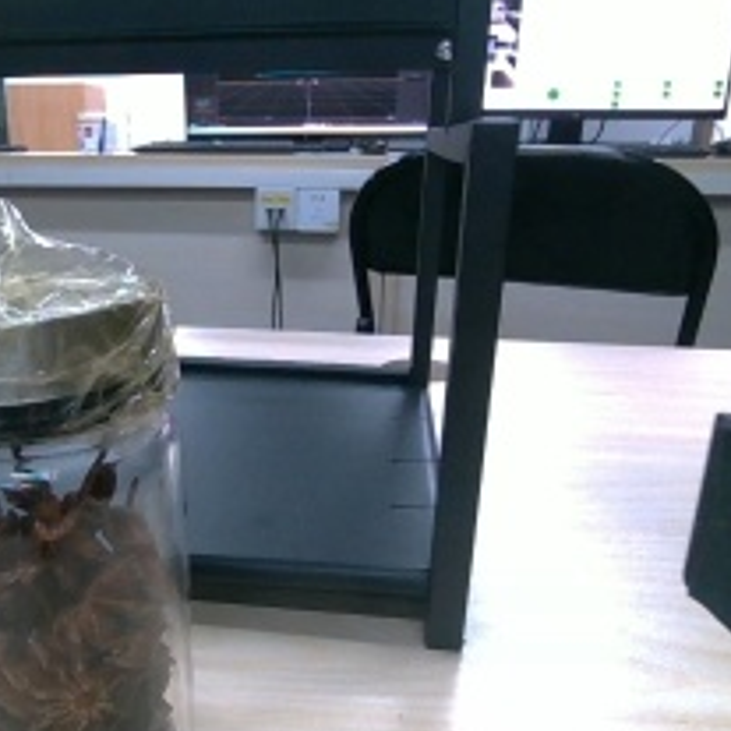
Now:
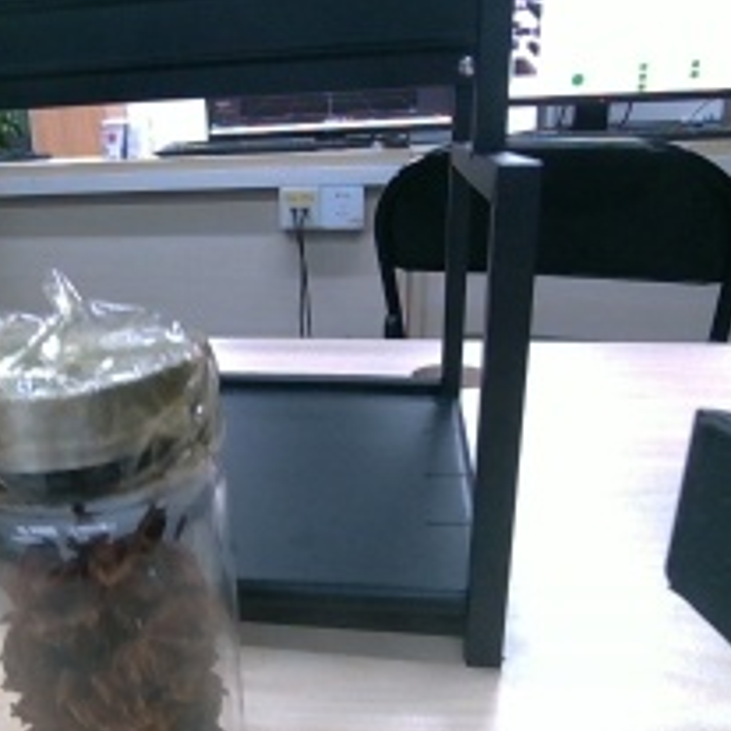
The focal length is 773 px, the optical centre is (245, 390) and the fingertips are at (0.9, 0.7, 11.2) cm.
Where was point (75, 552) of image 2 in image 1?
[16, 506]
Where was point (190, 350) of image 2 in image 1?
[144, 290]
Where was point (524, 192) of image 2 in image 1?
[499, 154]
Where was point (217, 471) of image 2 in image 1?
[170, 429]
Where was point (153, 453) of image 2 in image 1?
[99, 394]
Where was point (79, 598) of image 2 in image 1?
[18, 554]
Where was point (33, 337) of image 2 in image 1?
out of view
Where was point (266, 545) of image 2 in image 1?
[224, 523]
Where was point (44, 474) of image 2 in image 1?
out of view
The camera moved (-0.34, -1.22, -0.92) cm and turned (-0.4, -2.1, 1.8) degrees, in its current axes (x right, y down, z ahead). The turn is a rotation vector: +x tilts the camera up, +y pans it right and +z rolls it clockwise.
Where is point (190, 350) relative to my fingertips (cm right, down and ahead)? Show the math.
Match in image 1: (144, 290)
Lens distortion: small
With the camera's turn undone = (144, 290) rotated by (0.4, 2.1, -1.8) degrees = (169, 288)
Parallax in y = 288 - 350 = -62 px
Pixels from centre = 288 - 390 = -102 px
Depth = (focal length · move down - pixels from centre · move ahead) / parallax = (773 · (-1.22) - (-102) · (-0.92)) / (-62) = (-943.06 - 93.84) / (-62) = -1036.9 / (-62) = 16.7 cm
Right of the camera = (x - centre x) · depth / focal length = (190 - 245) · 16.7 / 773 = -1.2 cm
Down from the camera = (y - centre y) · depth / focal length = (350 - 390) · 16.7 / 773 = -0.9 cm
From the fingertips = (right, down, depth) - fingertips = (-1.2, -0.9, 16.7) - (0.9, 0.7, 11.2) = (-2.1, -1.6, 5.5) cm
If I closed now, would that point be between the fingertips? no
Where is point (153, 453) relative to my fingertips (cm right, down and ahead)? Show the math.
Match in image 1: (99, 394)
Lens distortion: small
With the camera's turn undone = (99, 394) rotated by (0.4, 2.1, -1.8) degrees = (128, 393)
Parallax in y = 393 - 453 = -60 px
Pixels from centre = 393 - 390 = 3 px
Depth = (focal length · move down - pixels from centre · move ahead) / parallax = (773 · (-1.22) - 3 · (-0.92)) / (-60) = (-943.06 - (-2.76)) / (-60) = -940.3 / (-60) = 15.7 cm
Right of the camera = (x - centre x) · depth / focal length = (153 - 245) · 15.7 / 773 = -1.9 cm
Down from the camera = (y - centre y) · depth / focal length = (453 - 390) · 15.7 / 773 = 1.3 cm
From the fingertips = (right, down, depth) - fingertips = (-1.9, 1.3, 15.7) - (0.9, 0.7, 11.2) = (-2.8, 0.6, 4.5) cm
If I closed now, would that point be between the fingertips? no
